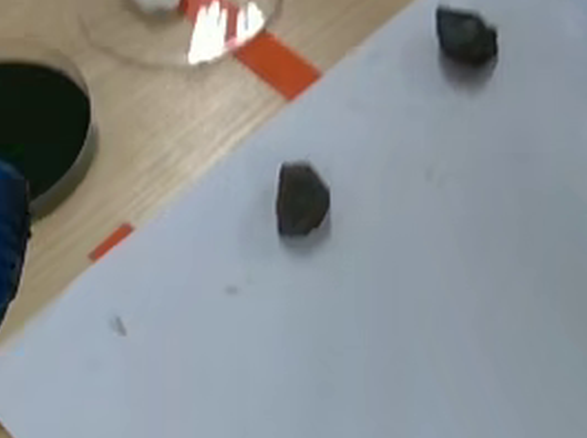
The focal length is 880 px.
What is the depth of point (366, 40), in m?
0.37
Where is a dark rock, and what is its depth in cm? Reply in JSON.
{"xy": [304, 200], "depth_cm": 31.8}
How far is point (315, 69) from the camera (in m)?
0.36
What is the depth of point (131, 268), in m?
0.32
